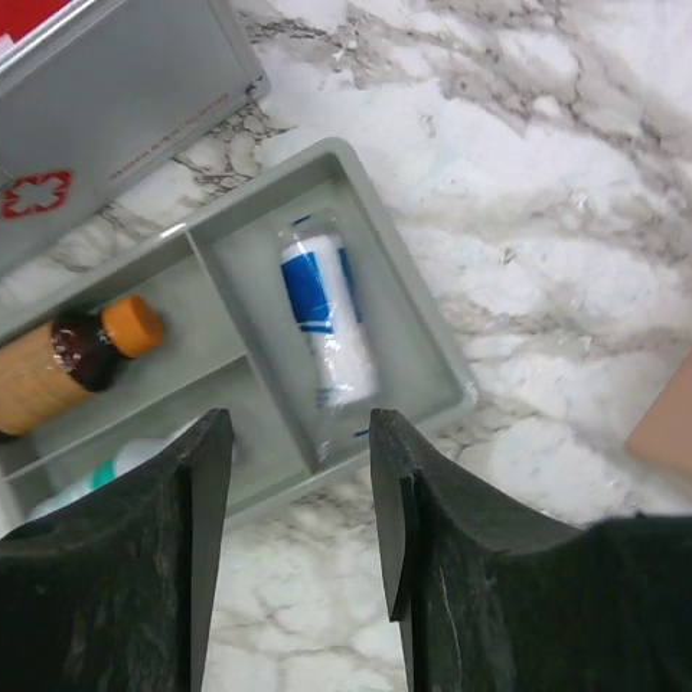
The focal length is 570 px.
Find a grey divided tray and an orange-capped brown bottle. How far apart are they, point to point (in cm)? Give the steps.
Grey divided tray: at (232, 353), depth: about 30.1 cm
Orange-capped brown bottle: at (69, 359), depth: about 26.7 cm
Offset in the image plane: about 7.2 cm
Depth offset = 30.1 - 26.7 = 3.4 cm
Straight-line distance = sqrt(offset in the image plane^2 + depth offset^2) = sqrt(7.2^2 + 3.4^2) = 8.0 cm
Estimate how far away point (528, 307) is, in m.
0.286
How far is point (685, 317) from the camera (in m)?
0.277
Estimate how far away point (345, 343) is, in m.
0.263
